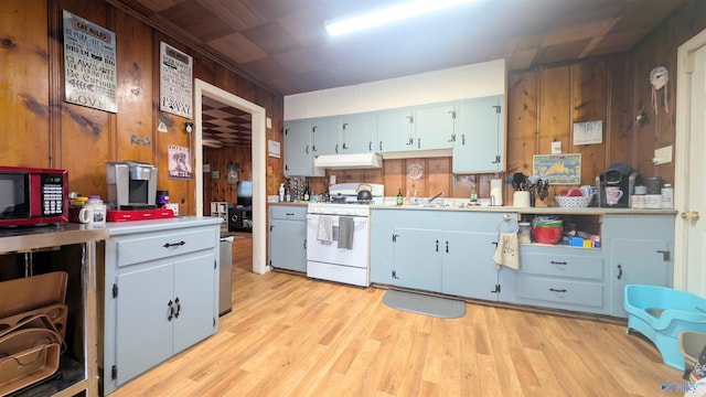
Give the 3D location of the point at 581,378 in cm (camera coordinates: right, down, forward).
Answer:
(135, 106, 151)

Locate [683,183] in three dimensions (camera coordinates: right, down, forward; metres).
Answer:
(2.54, -0.11, 1.97)

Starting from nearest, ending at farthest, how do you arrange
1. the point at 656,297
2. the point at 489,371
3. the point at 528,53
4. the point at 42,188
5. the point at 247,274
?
the point at 42,188
the point at 489,371
the point at 656,297
the point at 528,53
the point at 247,274

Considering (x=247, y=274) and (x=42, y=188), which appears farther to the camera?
(x=247, y=274)

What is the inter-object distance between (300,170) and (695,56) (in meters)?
3.83

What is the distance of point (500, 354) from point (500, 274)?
0.86m

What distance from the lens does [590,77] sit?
107 inches

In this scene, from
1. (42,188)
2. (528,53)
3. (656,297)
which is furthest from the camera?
(528,53)

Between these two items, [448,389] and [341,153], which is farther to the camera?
[341,153]

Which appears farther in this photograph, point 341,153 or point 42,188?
point 341,153

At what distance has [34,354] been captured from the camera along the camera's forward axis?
3.99 ft

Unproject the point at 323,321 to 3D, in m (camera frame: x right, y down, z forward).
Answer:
(-0.25, 1.05, 2.19)

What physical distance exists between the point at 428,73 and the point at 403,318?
2701mm

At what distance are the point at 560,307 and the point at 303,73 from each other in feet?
11.7

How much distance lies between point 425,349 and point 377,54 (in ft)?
8.92

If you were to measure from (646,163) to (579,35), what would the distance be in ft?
4.35

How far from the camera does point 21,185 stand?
3.95 feet

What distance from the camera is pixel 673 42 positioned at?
205cm

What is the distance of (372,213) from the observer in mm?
2947

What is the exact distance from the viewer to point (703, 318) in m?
1.56

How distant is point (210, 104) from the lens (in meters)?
4.14

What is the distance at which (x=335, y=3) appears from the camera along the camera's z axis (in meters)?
1.98

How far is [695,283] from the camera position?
188 cm
